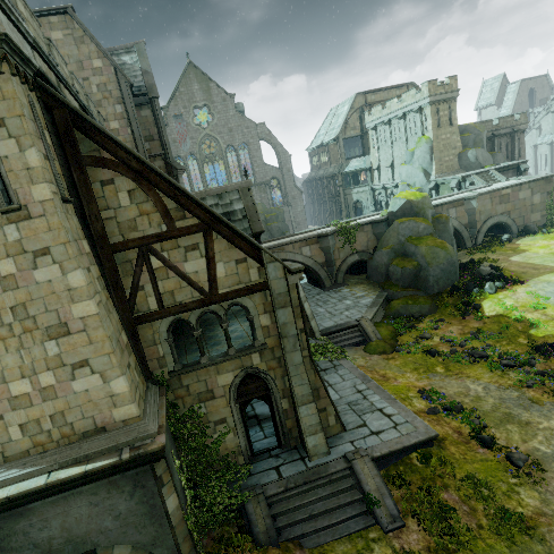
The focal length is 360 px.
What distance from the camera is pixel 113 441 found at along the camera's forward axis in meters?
8.80

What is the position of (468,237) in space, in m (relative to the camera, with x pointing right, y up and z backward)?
(17.67, 3.64, -35.90)

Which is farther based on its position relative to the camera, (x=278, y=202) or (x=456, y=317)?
(x=278, y=202)

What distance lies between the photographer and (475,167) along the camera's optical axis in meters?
46.5

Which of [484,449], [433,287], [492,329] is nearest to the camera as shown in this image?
[484,449]

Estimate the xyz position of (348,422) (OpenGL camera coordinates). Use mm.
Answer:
(2788, -5820, -14672)

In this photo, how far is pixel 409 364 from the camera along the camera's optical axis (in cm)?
2036

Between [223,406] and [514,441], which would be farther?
[514,441]

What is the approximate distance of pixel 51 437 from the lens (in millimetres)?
8615

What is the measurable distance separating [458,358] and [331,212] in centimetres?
4944

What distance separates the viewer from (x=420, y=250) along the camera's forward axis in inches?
1090

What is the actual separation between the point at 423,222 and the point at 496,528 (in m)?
22.6

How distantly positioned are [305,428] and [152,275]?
24.8ft

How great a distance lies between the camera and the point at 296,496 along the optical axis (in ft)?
39.3

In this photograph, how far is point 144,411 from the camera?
378 inches

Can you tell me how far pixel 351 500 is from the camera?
467 inches

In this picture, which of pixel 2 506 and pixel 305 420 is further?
pixel 305 420

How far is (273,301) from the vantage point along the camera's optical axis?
1229 centimetres

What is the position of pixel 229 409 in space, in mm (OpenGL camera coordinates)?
(-1750, -4768, -12767)

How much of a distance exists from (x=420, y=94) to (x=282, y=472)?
46270 millimetres

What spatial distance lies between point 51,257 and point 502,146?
57967 mm

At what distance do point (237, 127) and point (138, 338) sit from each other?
2188 inches

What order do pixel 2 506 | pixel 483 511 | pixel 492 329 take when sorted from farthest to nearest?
pixel 492 329
pixel 483 511
pixel 2 506
